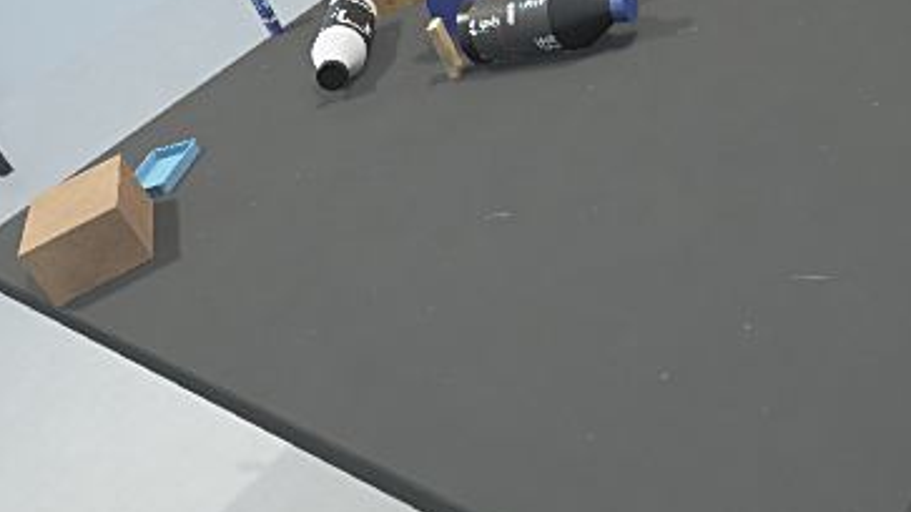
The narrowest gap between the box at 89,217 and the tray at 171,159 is 0.9 centimetres.
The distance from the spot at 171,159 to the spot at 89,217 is 20.9 centimetres.
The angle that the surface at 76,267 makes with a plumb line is 0°.
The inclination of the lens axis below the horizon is 31°.
